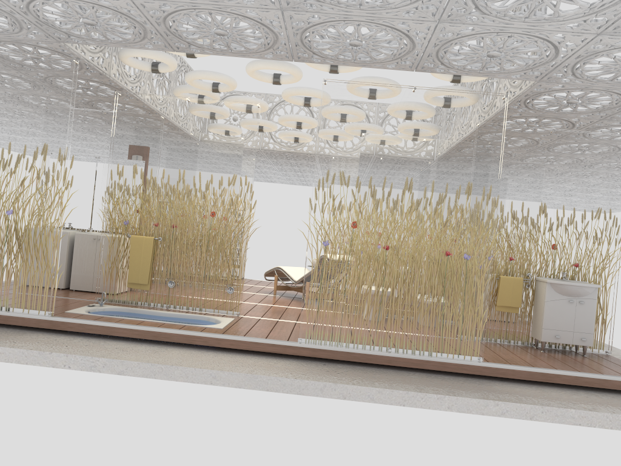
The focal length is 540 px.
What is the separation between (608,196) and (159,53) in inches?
221

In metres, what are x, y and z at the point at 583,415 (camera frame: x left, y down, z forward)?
(-2.27, 1.51, 4.47)

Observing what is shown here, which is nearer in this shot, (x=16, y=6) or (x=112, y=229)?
(x=16, y=6)

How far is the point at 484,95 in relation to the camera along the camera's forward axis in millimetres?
5203

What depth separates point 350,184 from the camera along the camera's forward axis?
17.2 ft

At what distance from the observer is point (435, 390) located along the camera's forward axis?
4.65 meters

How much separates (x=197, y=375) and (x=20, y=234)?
242 centimetres

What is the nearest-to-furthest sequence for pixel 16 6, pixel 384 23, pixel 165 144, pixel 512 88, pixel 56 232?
pixel 384 23 → pixel 16 6 → pixel 56 232 → pixel 512 88 → pixel 165 144

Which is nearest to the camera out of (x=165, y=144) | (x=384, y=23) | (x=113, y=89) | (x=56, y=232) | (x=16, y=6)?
(x=384, y=23)

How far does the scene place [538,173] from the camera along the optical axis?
21.0 ft

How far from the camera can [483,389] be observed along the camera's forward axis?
4.83 m

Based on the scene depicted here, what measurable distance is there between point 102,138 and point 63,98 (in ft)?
8.52

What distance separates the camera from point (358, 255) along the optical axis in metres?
5.24

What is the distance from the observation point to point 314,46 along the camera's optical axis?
16.2 feet

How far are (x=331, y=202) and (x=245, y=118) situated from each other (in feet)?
6.49

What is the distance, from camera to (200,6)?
14.1 feet

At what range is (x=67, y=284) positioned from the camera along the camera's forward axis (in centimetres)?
745

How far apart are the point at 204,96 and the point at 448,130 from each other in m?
4.64

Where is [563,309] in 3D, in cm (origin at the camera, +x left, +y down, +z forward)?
(-285, 87, 607)

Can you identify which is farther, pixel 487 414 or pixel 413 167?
pixel 413 167

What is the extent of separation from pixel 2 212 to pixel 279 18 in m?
3.40

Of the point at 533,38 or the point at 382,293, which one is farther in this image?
the point at 382,293

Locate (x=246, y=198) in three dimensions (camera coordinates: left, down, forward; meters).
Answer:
(0.78, -0.43, 6.56)
